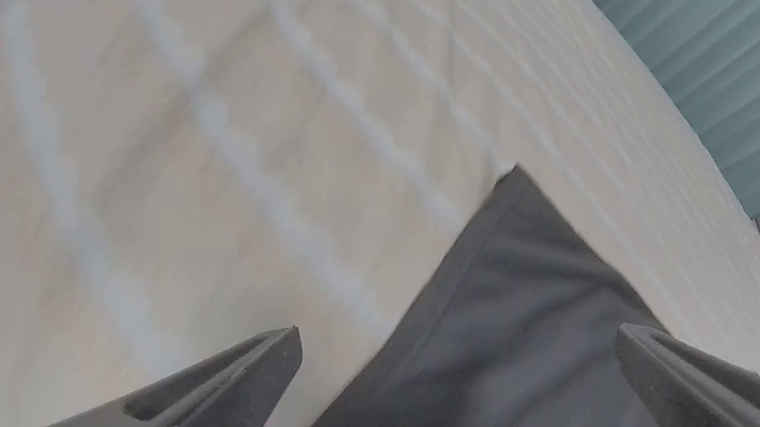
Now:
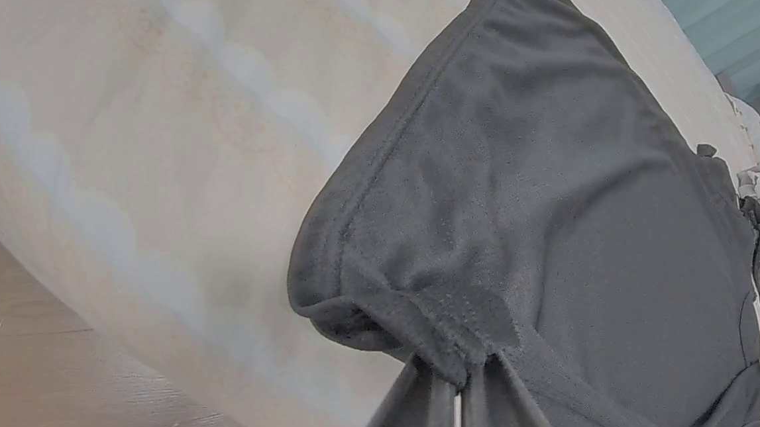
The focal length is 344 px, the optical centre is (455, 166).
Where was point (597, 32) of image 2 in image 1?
[611, 280]
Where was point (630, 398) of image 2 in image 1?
out of view
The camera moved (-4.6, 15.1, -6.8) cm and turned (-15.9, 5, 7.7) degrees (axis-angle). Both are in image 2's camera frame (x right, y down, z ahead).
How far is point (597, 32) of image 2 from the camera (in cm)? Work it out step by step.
Same point in image 1: (611, 280)
Lens distortion: too large to triangulate
Depth by eye ≈ 35.0 cm
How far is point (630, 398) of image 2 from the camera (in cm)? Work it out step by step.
Same point in image 1: out of view, so can't triangulate
Depth by eye ≈ 17.9 cm
